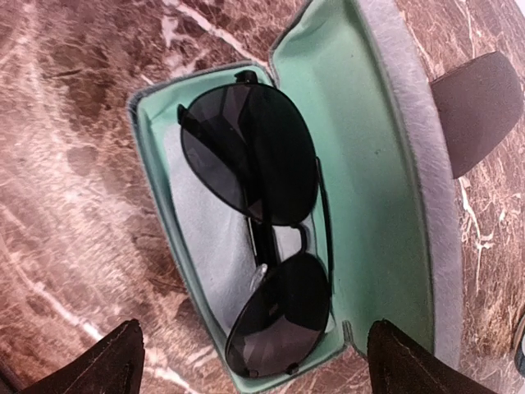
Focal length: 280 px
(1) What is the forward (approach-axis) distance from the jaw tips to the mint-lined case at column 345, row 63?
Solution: 0.04 metres
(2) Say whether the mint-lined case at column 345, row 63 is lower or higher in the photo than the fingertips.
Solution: Higher
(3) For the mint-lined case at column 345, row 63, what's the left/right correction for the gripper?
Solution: 0.03 metres to the right
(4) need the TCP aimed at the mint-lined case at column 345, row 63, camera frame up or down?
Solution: Up
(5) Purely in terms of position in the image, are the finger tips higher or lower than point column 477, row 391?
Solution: Higher
